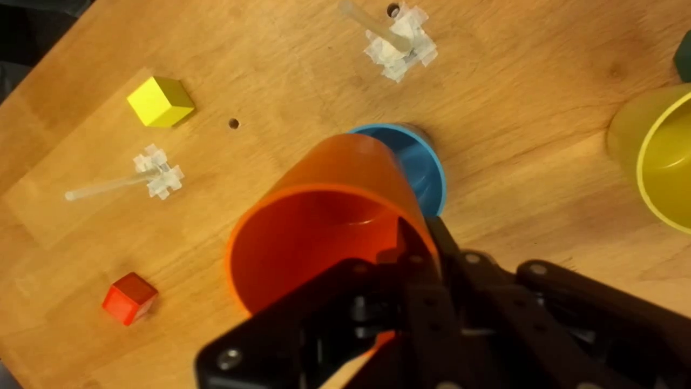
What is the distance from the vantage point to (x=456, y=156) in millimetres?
300

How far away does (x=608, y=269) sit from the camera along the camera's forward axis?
0.295 metres

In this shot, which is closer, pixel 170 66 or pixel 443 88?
pixel 443 88

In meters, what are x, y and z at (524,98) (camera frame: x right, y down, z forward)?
(0.123, -0.068, 0.276)

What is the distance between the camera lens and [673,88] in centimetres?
20.7

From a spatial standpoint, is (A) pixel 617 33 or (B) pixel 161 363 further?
(B) pixel 161 363

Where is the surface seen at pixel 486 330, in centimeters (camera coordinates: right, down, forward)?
(3.5, 3.3, 9.9)

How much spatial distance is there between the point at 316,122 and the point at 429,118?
91 millimetres

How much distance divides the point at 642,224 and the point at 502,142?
0.369 ft

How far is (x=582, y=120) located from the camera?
270 millimetres

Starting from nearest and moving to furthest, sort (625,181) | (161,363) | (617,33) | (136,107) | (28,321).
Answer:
(617,33)
(625,181)
(136,107)
(161,363)
(28,321)

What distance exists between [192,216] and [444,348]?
1.148 feet

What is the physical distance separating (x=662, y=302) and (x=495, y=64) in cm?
21.5

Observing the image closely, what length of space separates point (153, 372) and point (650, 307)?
0.516 meters

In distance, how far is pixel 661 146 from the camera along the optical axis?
0.855 feet

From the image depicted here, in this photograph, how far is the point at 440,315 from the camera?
93 millimetres

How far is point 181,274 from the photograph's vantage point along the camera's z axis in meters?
0.413

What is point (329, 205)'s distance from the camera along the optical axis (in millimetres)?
224

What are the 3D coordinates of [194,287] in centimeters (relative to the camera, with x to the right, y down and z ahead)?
(-15.9, 9.5, 41.4)

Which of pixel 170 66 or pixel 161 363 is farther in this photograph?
pixel 161 363

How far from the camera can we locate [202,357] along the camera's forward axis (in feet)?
0.278

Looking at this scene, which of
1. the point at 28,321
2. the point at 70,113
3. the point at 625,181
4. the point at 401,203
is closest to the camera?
the point at 401,203

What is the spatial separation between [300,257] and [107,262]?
345mm
